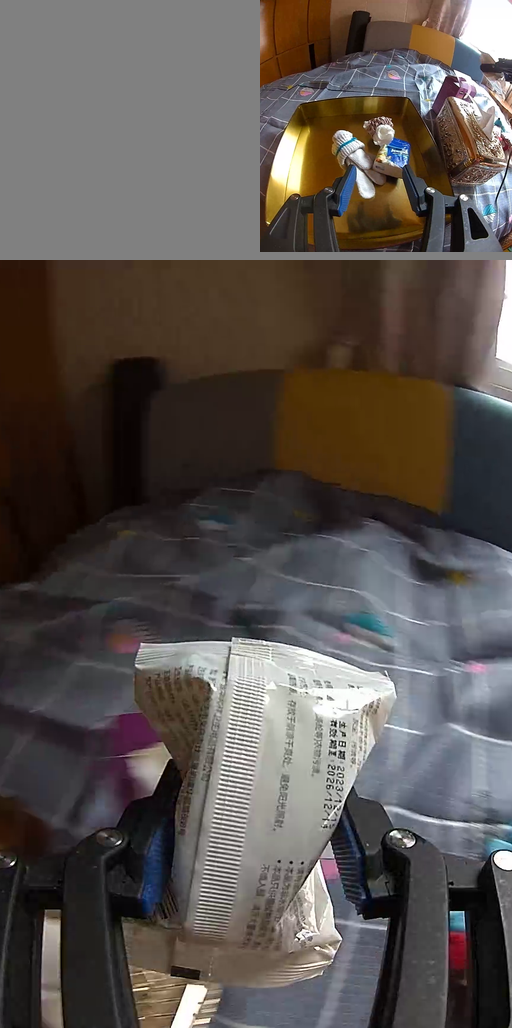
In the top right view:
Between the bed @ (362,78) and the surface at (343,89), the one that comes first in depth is the surface at (343,89).
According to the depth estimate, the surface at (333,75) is forty-one centimetres from the camera.
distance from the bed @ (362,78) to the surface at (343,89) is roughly eleven centimetres
